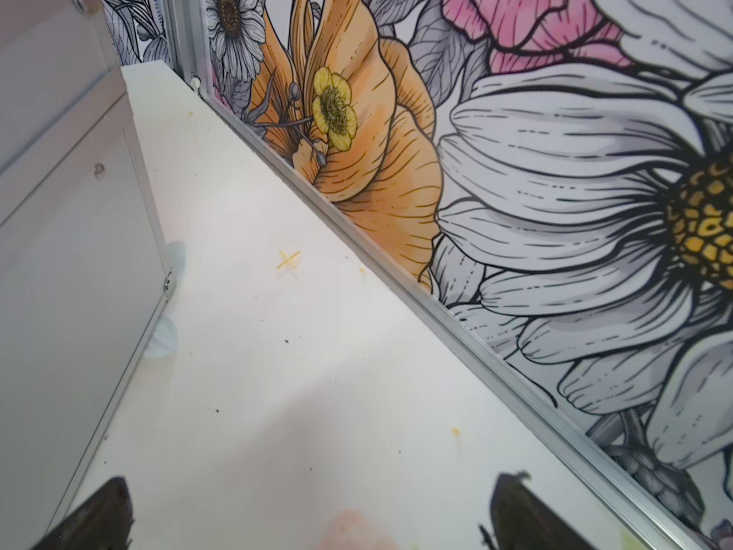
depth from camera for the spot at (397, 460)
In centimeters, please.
~20.4 cm
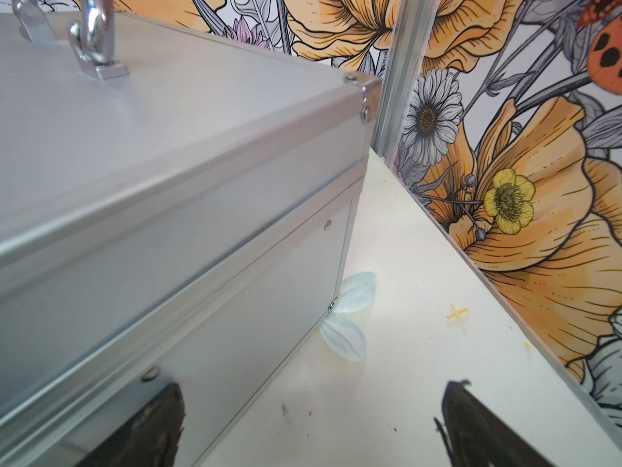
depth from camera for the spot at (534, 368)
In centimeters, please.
~20.1 cm
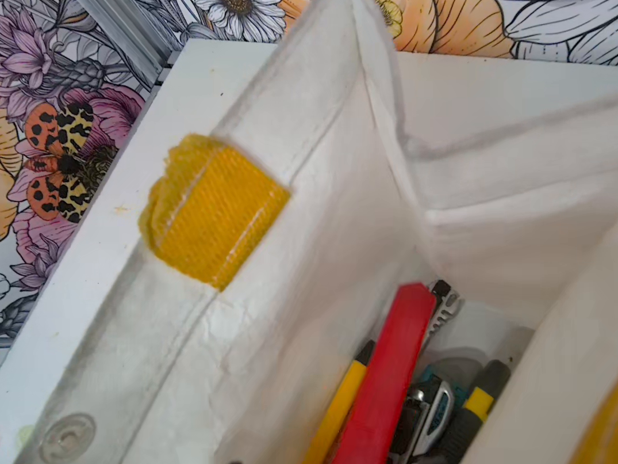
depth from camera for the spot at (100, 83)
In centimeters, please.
~57.2 cm
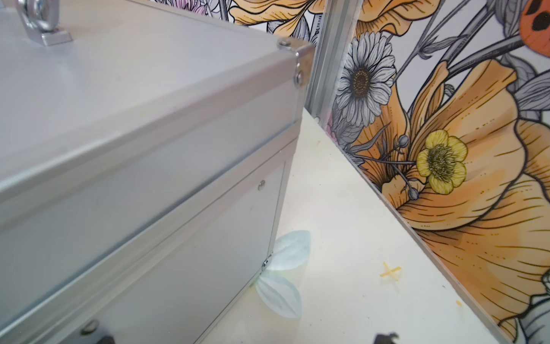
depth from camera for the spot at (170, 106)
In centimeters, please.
~7.6 cm
